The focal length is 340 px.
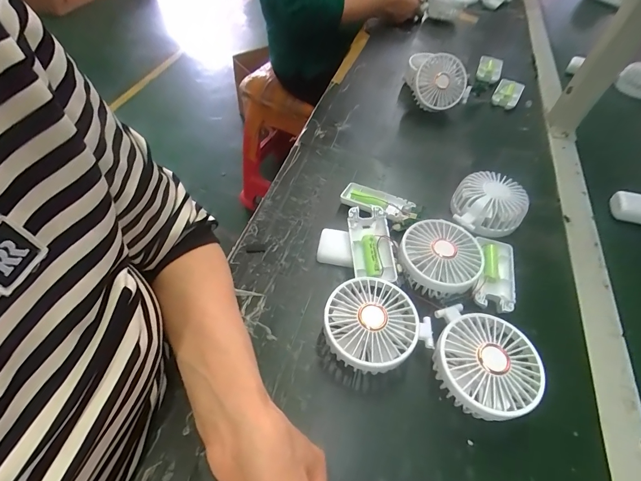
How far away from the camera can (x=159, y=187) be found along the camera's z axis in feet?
0.914

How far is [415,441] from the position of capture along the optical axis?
0.957 feet

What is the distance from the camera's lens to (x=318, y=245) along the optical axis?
40.4 centimetres

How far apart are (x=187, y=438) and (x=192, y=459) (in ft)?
0.055

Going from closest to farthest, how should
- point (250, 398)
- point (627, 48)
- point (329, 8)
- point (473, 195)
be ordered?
point (250, 398) → point (473, 195) → point (627, 48) → point (329, 8)

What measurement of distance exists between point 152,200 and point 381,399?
265 mm

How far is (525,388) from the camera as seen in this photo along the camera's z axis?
27.8cm

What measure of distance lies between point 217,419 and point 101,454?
6.7 cm

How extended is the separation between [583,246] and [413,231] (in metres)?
0.245

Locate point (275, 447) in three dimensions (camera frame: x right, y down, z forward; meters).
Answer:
(-0.029, 0.132, 0.214)

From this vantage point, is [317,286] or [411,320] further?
[317,286]

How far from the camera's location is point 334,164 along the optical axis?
501 mm

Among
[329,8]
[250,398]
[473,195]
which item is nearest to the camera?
[250,398]

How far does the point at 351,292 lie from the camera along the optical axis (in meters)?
0.324

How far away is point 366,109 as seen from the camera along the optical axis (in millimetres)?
611

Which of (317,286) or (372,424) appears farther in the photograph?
(317,286)

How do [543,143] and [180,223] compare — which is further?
[543,143]

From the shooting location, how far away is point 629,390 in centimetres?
32.8

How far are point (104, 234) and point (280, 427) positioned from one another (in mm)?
164

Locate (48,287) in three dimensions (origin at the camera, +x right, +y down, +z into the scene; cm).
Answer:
(-14.1, 2.4, 17.3)

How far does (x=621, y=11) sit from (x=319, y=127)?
44.6 centimetres

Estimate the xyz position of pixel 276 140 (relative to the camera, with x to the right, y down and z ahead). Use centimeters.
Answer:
(-20.0, -45.7, 153.1)

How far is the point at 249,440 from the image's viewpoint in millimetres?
212
